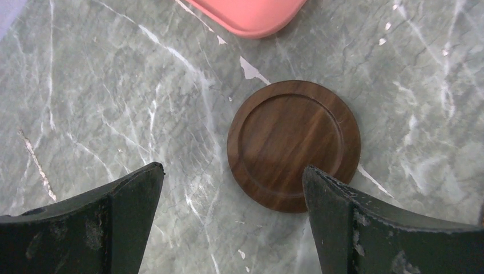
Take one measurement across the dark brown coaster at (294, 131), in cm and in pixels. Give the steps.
Real span ≈ 8.9 cm
Opposite edges: (237, 180), (347, 107)
Span in pixels = √((347 - 237)² + (180 - 107)²) = 132 px
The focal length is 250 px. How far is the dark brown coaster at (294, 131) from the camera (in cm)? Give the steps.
Distance = focal length · real span / span in pixels = 250 · 8.9 / 132 = 16.9 cm
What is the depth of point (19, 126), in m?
0.28
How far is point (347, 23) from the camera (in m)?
0.17
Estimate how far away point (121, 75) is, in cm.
23.3
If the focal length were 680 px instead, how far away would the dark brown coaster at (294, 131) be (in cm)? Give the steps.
Distance = focal length · real span / span in pixels = 680 · 8.9 / 132 = 45.8 cm
